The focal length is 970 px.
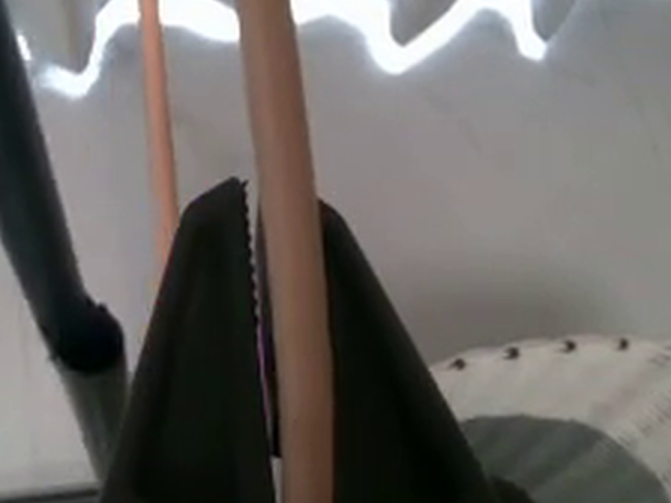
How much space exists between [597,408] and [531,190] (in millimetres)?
518

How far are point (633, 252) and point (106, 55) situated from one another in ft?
2.28

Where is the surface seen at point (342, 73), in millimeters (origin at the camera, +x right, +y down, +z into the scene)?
(5, -232, 1263)

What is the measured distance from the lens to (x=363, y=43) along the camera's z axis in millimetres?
1284

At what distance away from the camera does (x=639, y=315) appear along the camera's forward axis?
3.934 feet

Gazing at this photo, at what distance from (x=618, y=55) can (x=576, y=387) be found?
73.6 centimetres

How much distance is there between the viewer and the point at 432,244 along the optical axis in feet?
3.92

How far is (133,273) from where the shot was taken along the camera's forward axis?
3.664ft

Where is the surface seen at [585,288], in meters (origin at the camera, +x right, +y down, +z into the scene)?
(0.288, 0.044, 1.202)

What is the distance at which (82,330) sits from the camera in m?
0.32

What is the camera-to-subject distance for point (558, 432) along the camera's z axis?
81.3cm

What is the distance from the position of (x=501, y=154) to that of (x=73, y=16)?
557 millimetres

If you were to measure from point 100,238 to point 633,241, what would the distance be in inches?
25.42

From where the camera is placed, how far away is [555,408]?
0.77 m

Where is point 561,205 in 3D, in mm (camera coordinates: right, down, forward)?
(270, -58, 1241)

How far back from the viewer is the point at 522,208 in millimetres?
1231

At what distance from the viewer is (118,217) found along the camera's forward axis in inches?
44.99
